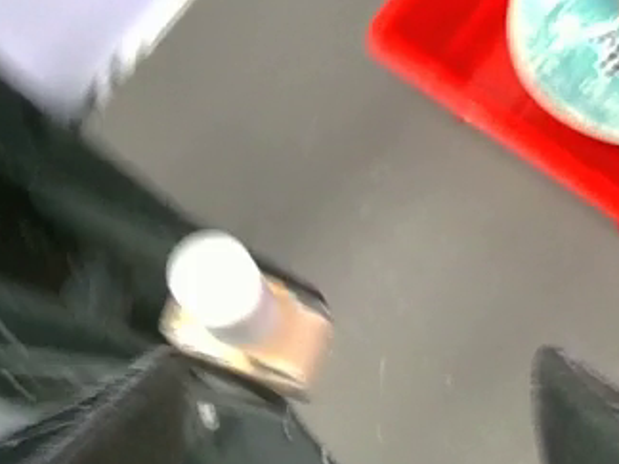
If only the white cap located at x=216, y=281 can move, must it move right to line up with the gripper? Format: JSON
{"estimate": true}
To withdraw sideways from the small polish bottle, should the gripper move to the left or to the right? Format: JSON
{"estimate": "right"}
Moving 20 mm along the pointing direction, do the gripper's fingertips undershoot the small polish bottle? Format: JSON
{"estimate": false}
